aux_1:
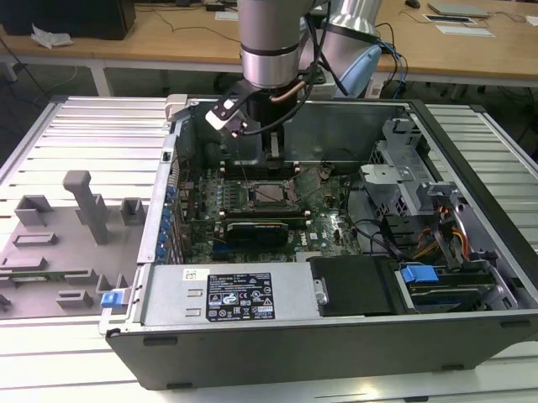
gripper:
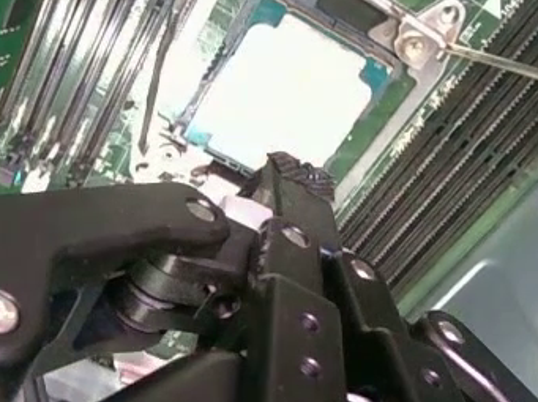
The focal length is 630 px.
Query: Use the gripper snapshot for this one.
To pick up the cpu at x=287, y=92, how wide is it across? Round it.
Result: 4 cm
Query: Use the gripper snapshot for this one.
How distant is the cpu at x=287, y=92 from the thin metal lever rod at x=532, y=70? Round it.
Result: 7 cm
